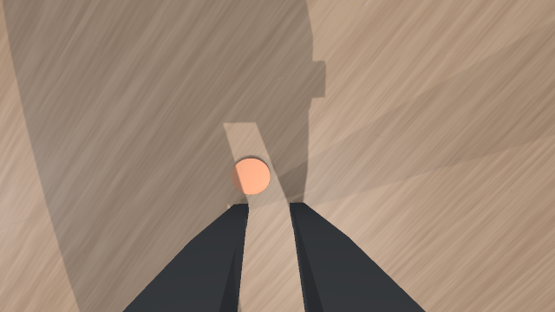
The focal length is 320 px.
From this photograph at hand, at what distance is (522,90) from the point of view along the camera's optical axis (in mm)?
167

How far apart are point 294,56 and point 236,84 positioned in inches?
1.25

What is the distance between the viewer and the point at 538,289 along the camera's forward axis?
0.204 meters

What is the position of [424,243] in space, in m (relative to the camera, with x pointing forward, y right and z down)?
(0.191, 0.087, 0.052)

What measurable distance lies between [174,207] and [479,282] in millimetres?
191

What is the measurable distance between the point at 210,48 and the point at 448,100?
0.408 ft

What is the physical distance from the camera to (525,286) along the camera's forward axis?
203 mm

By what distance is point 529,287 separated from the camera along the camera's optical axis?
0.203 meters

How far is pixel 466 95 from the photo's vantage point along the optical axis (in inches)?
6.56

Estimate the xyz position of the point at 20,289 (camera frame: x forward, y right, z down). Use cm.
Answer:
(18.7, -15.0, 7.8)

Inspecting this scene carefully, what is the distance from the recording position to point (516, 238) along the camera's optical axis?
0.632 ft

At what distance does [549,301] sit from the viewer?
0.679 feet

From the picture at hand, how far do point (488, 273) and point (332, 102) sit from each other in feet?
0.484

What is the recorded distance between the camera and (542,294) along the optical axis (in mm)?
205
